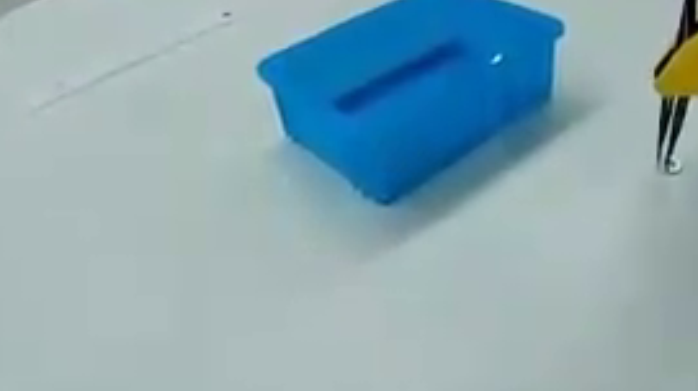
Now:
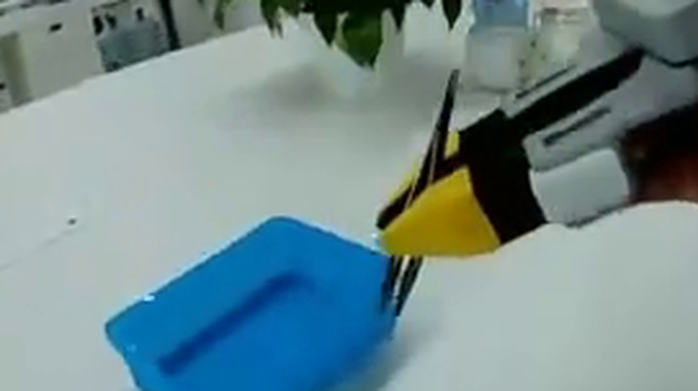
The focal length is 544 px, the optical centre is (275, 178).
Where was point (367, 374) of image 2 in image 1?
[525, 130]
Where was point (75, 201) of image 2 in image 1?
[231, 0]
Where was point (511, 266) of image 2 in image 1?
hidden
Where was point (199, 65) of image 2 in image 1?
out of view
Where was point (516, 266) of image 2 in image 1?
hidden
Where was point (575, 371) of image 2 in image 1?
out of view
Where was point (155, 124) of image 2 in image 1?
out of view
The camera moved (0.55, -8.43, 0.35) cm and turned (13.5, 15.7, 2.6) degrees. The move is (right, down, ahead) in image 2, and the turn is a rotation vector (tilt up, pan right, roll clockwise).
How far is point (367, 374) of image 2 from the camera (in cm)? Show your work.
Same point in image 1: (525, 130)
Lens distortion: too large to triangulate
Estimated depth ≈ 33.6 cm
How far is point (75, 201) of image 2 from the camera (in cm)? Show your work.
Same point in image 1: (231, 0)
Lens distortion: too large to triangulate
Estimated depth ≈ 60.1 cm
